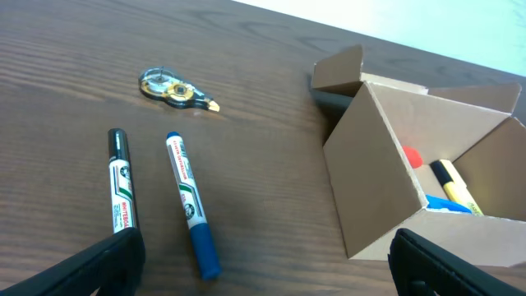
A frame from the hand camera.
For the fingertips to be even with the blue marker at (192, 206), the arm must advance 10.2 centimeters.
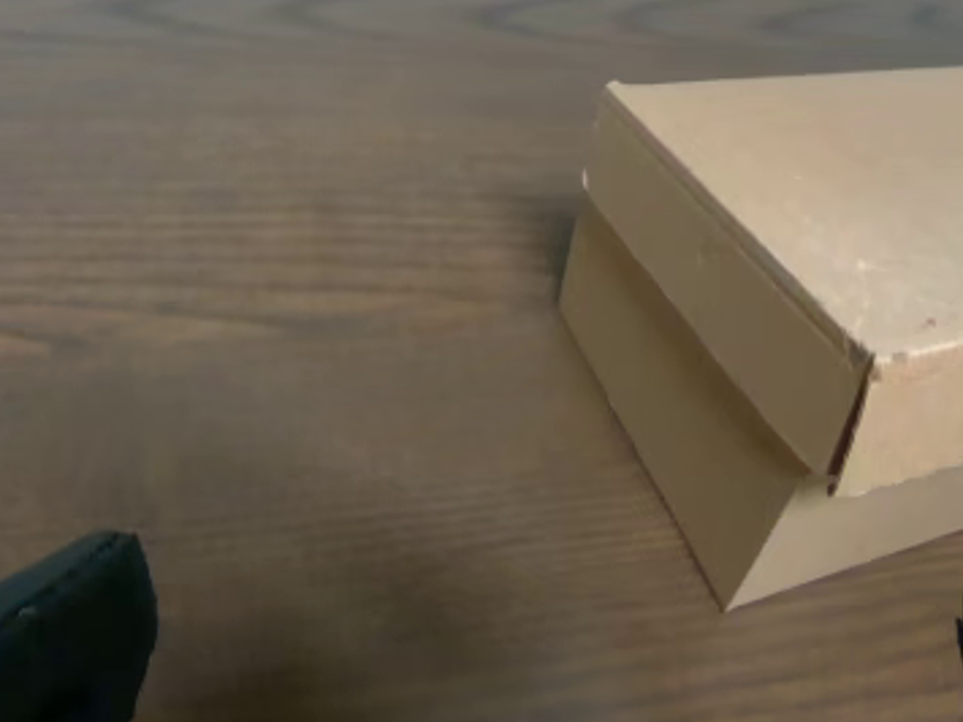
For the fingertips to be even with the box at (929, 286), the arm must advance 11.4 centimeters.
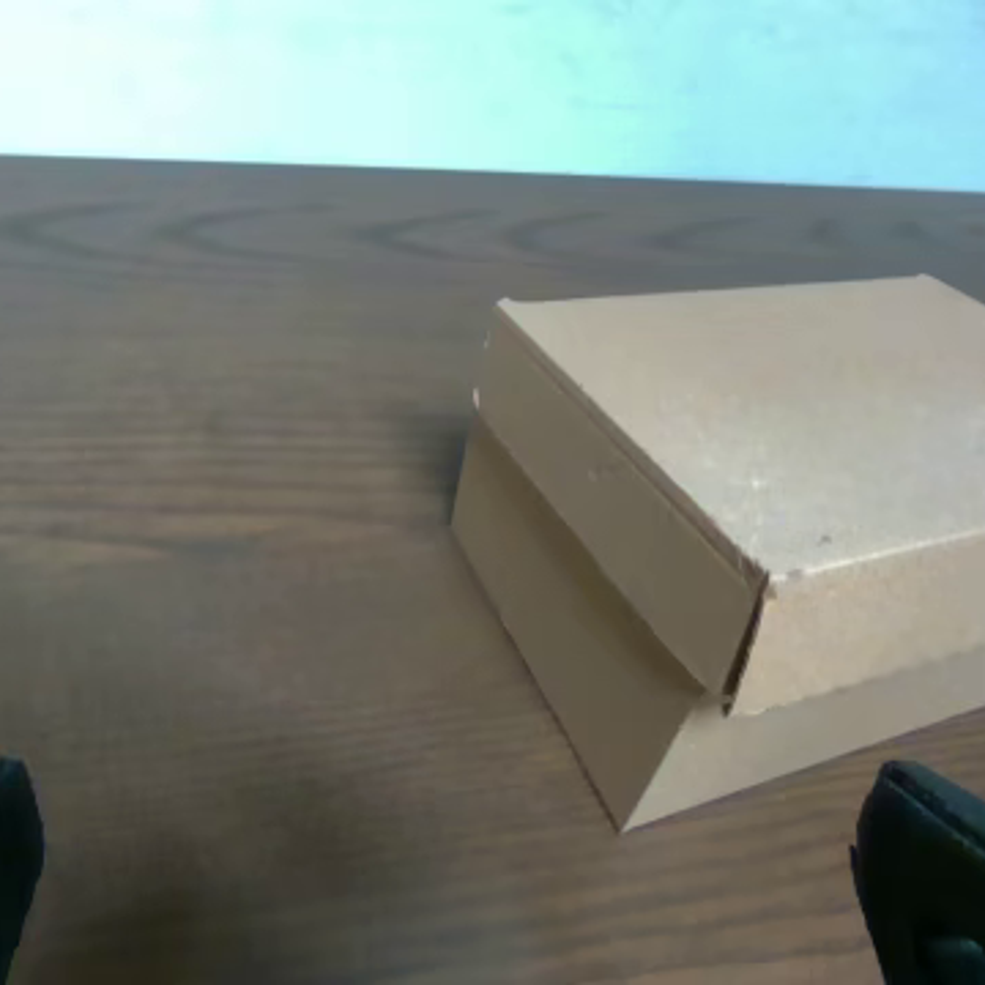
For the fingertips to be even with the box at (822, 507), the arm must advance 11.3 centimeters.
